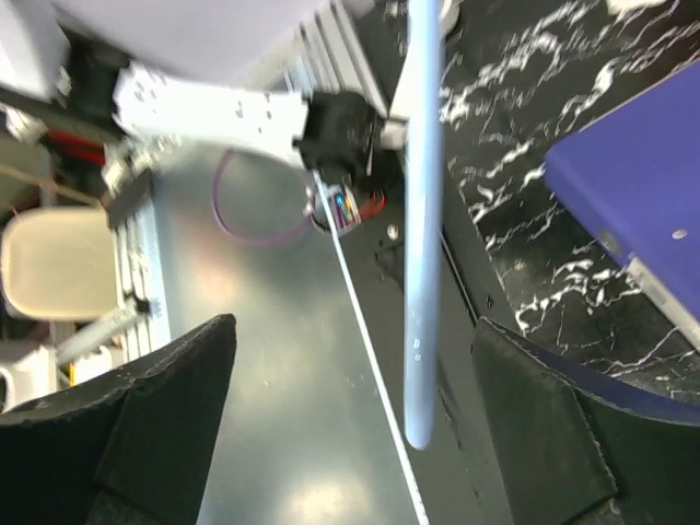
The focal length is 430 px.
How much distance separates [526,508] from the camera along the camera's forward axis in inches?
3.92

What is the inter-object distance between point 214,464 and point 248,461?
6.3 centimetres

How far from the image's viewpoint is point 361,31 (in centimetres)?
62.4

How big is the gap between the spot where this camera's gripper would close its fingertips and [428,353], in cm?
3.4

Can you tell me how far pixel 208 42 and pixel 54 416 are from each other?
28.11 inches

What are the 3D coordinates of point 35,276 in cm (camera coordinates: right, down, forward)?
(-82.7, 2.3, 109.9)

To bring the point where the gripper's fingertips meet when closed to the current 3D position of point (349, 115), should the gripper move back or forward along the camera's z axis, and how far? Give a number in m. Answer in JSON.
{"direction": "forward", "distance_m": 0.271}

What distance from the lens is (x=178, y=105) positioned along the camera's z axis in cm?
42.5

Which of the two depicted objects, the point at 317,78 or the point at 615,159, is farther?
the point at 317,78

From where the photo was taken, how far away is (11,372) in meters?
0.812

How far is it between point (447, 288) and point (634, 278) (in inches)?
6.93

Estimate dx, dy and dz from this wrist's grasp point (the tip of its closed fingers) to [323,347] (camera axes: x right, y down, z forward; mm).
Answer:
(-38, 81, 392)

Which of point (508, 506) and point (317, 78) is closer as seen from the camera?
point (508, 506)

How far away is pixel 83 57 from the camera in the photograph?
424mm

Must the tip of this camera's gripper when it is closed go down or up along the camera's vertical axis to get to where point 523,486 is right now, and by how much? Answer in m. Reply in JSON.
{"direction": "down", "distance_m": 0.033}

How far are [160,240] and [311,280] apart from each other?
0.349 meters

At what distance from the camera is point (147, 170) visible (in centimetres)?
80.7

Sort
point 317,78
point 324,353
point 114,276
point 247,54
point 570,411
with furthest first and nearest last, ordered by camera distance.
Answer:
point 114,276
point 247,54
point 317,78
point 324,353
point 570,411

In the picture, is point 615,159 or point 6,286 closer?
point 615,159

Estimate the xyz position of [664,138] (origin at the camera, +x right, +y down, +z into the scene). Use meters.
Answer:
(0.249, -0.104, 0.340)

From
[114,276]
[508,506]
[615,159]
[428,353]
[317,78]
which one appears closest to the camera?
[428,353]

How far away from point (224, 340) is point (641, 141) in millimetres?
368

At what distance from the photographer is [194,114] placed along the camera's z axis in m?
0.426

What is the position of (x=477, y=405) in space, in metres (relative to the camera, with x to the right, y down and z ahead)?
(0.125, 0.140, 0.432)

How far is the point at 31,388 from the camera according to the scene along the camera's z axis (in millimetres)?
808

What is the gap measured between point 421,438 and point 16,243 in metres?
1.286

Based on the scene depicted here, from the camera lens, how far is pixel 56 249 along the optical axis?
3.769 ft
